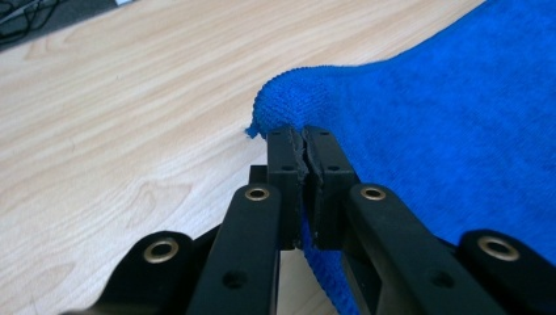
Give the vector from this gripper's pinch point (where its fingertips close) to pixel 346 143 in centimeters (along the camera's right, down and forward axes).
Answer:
(3.0, -1.0, 5.3)

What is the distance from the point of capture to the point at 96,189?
15.8cm

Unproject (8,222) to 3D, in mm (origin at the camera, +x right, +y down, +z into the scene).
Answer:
(-143, 34, 150)

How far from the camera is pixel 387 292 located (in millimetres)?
57

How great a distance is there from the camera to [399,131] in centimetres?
17.0

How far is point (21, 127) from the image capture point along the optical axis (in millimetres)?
180

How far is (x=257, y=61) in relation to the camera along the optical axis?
0.205 m

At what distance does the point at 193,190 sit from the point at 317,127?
82 millimetres

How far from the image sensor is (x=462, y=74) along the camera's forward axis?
19.2cm

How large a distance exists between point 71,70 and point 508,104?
0.299 metres

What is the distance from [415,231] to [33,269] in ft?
0.567

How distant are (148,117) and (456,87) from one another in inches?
7.96

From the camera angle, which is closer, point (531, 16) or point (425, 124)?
point (425, 124)

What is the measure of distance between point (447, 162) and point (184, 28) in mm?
210

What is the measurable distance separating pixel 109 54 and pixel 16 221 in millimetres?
128

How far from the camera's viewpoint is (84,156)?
169 millimetres

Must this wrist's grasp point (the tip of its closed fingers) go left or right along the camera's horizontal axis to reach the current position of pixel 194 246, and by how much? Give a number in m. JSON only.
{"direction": "left", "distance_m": 0.029}

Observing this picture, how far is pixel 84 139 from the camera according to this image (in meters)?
0.175

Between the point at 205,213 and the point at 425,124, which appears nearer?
the point at 205,213

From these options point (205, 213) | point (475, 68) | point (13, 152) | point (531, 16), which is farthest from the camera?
point (531, 16)

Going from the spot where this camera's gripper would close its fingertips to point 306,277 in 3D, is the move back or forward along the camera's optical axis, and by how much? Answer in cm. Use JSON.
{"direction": "forward", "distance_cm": 2.3}

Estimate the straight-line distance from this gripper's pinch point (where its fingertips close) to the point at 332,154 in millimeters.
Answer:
23

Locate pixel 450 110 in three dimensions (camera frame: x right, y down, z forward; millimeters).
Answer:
(108, -30, 178)

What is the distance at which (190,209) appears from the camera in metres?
0.152

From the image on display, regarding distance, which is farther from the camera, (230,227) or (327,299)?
(327,299)

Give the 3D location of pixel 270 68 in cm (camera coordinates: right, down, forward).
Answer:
(-0.5, -6.3, 20.1)

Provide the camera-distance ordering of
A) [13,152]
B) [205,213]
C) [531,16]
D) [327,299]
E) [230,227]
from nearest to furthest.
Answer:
[230,227], [327,299], [205,213], [13,152], [531,16]
